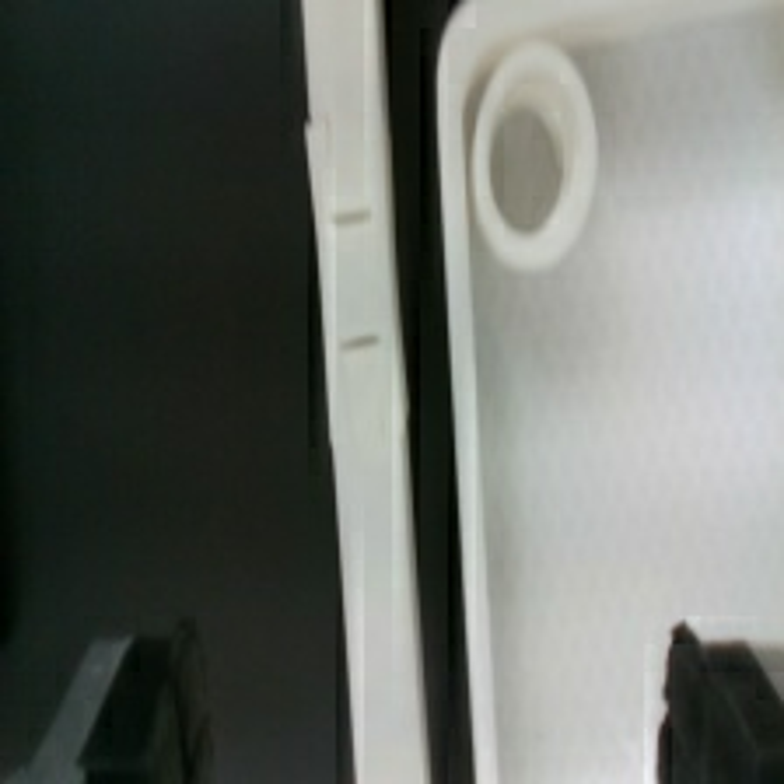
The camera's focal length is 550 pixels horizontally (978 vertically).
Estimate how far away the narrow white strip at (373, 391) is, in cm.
15.6
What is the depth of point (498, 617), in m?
0.187
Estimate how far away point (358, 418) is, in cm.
16.0
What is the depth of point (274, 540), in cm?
19.2
